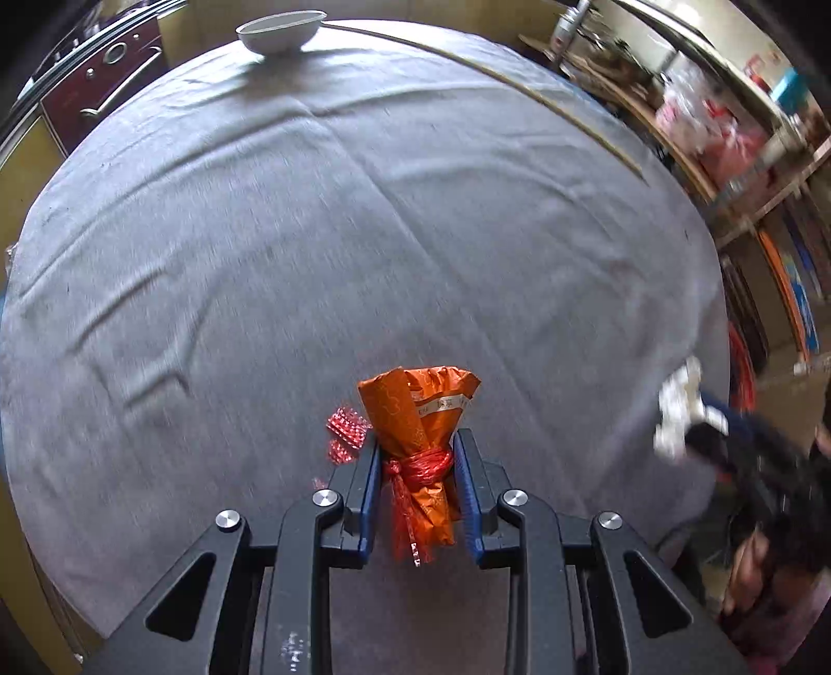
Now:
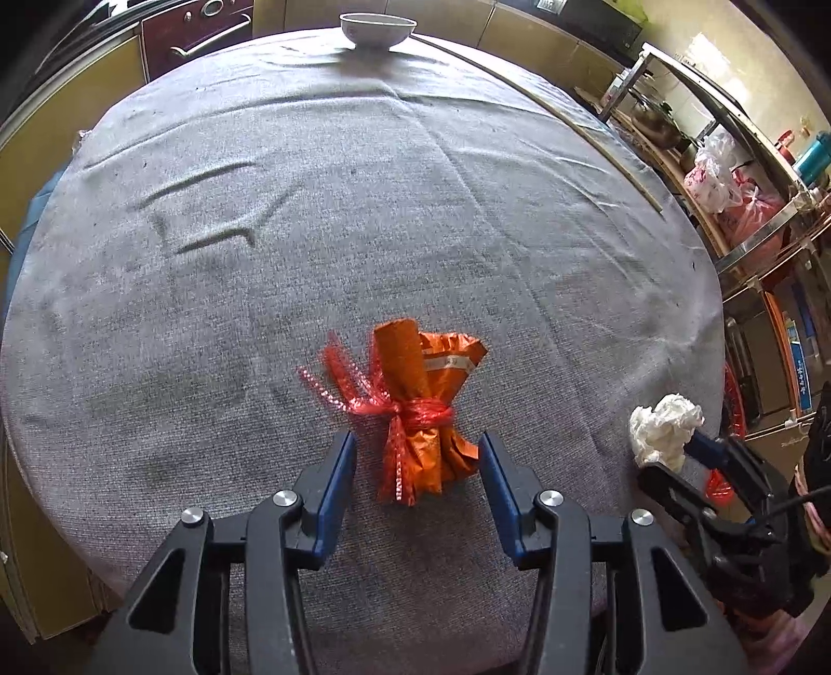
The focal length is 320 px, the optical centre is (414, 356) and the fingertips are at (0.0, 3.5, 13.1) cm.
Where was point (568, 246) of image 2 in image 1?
[543, 273]
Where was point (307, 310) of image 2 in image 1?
[262, 459]
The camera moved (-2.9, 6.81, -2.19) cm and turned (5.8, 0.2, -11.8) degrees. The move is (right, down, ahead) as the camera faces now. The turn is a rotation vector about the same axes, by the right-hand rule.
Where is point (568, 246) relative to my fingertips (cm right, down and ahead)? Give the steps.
Same point in image 1: (543, 273)
Lens distortion: too large to triangulate
Estimated depth ≈ 21.2 cm
Right of the camera ≈ 11.7 cm
Down from the camera ≈ -8.4 cm
Offset = (right, down, depth) - fingertips = (11.7, -8.4, 21.2) - (0.0, 3.5, 13.1) = (11.7, -11.9, 8.1) cm
Between the fingers? no
